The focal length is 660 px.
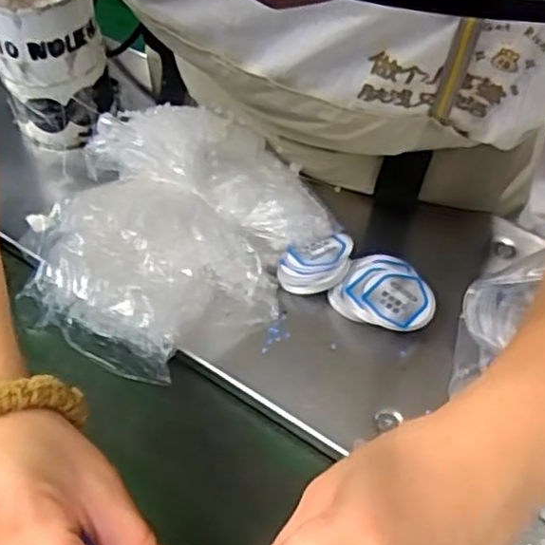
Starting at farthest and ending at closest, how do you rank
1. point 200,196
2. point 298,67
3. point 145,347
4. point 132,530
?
point 200,196
point 145,347
point 298,67
point 132,530

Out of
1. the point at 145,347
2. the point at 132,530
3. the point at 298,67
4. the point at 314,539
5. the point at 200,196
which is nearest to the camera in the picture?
the point at 314,539

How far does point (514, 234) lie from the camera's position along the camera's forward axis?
515mm

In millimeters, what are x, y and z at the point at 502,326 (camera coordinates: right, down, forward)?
(144, 33, 405)

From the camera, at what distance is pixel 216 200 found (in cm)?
46.5

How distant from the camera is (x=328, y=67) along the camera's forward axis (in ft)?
0.971

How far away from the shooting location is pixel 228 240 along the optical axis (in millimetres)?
432

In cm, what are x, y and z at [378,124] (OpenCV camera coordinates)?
(5.1, -7.1, 31.7)

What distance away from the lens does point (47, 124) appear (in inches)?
21.33

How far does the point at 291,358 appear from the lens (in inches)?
17.09

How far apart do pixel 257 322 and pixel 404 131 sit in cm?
17.3

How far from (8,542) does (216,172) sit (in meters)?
0.325

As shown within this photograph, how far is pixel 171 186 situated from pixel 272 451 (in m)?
0.190

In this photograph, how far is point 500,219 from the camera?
0.515m

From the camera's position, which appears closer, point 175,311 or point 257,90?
point 257,90

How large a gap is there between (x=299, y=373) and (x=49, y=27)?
30.1 centimetres

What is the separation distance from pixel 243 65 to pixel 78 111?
25.6 cm

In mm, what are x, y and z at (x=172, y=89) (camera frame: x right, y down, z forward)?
(-93, -169, 616)

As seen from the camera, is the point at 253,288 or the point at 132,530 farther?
the point at 253,288

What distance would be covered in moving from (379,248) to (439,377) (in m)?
0.138

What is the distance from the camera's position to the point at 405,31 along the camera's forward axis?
265 millimetres

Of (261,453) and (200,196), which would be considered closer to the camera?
(261,453)

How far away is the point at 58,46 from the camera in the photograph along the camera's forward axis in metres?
0.484
